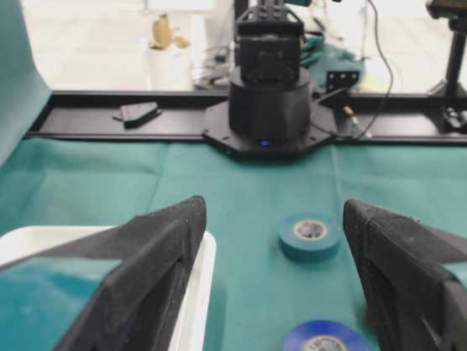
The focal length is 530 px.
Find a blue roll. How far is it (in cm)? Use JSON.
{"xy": [314, 342], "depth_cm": 47.4}
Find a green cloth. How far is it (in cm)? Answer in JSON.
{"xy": [55, 182], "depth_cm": 74.4}
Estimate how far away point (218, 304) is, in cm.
53.4
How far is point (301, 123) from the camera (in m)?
0.811
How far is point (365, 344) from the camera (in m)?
0.467
